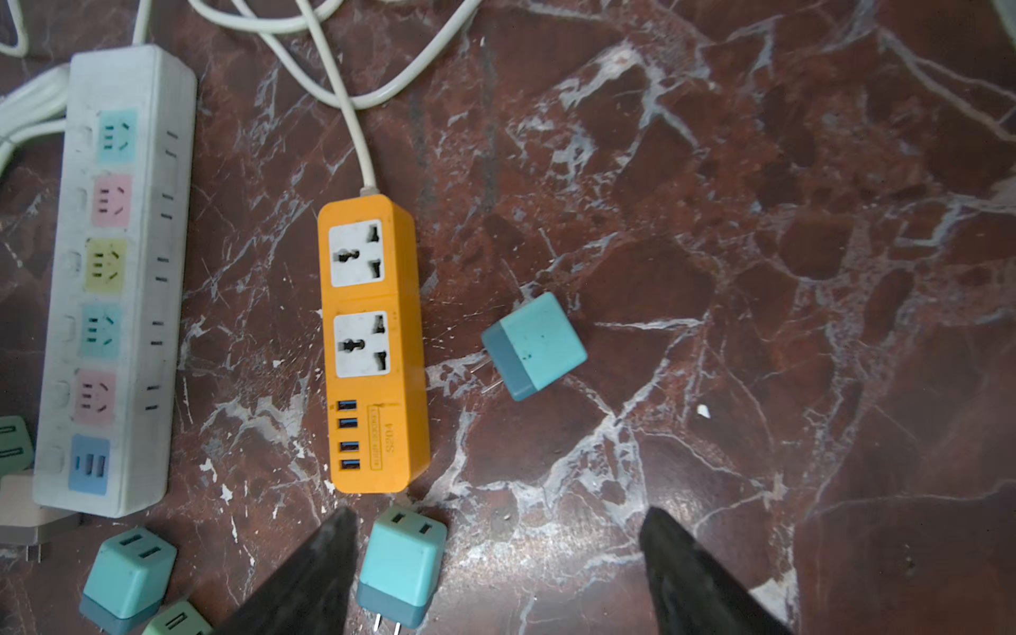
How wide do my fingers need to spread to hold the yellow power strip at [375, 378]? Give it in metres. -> About 0.056 m across.
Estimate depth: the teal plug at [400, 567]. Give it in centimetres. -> 20.1 cm, roughly.
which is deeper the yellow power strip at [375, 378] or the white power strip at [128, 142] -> Farther: the white power strip
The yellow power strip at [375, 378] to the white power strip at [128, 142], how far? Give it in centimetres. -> They're about 23.8 cm apart.
